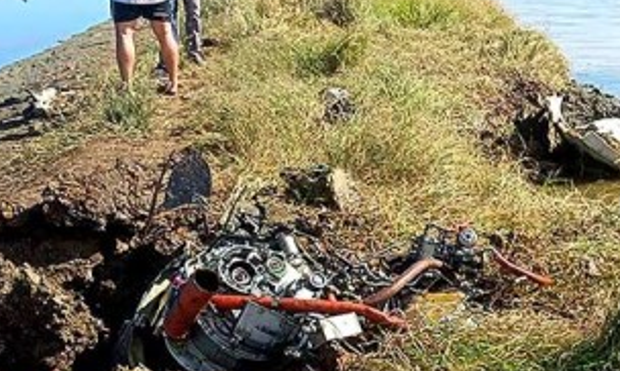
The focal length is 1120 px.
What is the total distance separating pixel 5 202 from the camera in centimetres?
665

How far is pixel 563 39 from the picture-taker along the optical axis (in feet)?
61.7

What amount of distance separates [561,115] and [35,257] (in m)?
5.69

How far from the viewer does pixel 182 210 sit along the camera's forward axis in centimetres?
619

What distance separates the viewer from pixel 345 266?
16.8 feet

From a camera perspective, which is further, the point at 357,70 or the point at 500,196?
the point at 357,70

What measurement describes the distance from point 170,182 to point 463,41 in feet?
25.4

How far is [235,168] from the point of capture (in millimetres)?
7071

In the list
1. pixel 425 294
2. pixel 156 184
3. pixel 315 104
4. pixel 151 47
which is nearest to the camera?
pixel 425 294

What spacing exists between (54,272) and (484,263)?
7.38 ft

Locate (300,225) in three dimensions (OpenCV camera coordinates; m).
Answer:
(-0.05, 0.21, 6.02)

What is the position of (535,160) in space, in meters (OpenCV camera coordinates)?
(1.92, -0.22, 9.41)

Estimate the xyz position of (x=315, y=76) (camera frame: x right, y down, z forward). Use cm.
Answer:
(5, -100, 1029)

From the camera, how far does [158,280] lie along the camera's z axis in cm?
517

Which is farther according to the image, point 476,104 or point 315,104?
point 476,104

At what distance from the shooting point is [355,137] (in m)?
7.50

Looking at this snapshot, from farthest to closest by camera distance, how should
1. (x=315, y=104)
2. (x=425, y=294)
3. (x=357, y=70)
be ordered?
1. (x=357, y=70)
2. (x=315, y=104)
3. (x=425, y=294)

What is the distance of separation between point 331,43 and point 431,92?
69.2 inches

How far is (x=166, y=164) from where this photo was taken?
665 centimetres

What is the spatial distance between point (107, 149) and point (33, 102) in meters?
3.67

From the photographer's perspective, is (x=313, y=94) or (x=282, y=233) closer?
(x=282, y=233)

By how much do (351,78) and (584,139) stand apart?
210cm

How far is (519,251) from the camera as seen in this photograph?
564cm
